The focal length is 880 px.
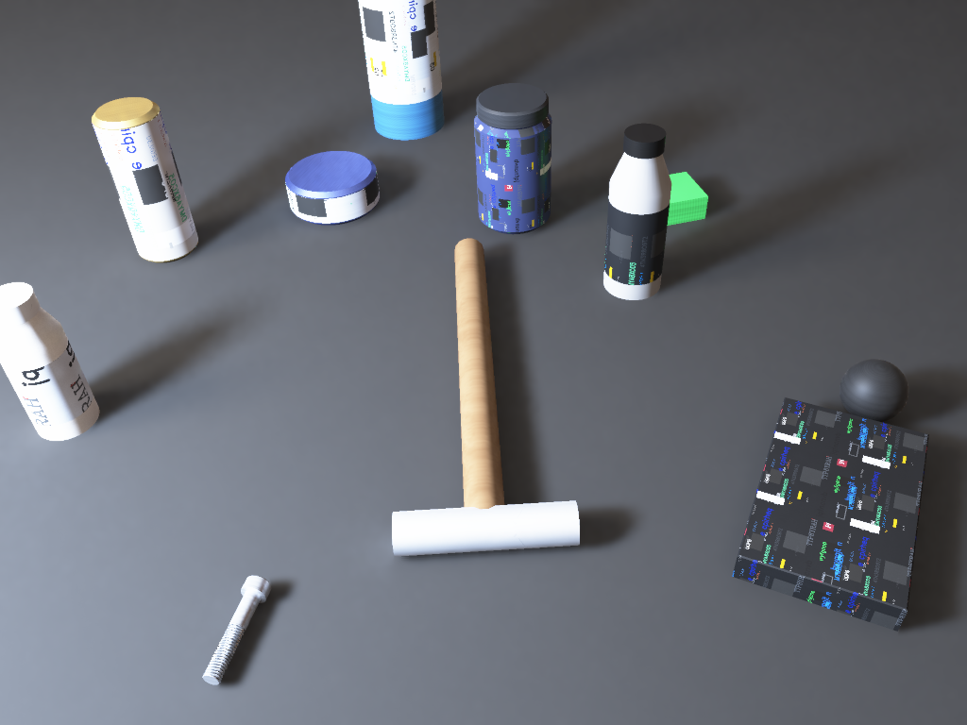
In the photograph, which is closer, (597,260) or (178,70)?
(597,260)

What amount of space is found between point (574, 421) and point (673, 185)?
0.30m

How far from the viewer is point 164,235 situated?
0.76 meters

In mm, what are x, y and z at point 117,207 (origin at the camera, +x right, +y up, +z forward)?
(-354, 150, 857)

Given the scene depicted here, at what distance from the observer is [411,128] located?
92.9cm

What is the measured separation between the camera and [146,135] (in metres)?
0.70

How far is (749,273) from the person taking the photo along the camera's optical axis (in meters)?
0.74

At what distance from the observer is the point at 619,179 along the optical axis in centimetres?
65.8

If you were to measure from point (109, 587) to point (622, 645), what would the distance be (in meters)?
0.30

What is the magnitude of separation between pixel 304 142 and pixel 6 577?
55.7cm

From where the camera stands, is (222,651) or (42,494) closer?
(222,651)

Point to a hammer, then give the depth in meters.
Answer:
(481, 451), 0.562 meters

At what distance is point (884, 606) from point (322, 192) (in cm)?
55.9

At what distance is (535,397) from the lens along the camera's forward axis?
634 millimetres

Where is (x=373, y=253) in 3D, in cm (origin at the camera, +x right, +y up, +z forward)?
(-9.7, 9.6, 78.0)

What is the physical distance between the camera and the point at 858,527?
51.1cm

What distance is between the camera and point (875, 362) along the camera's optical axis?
58.5 cm

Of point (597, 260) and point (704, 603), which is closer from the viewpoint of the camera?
point (704, 603)
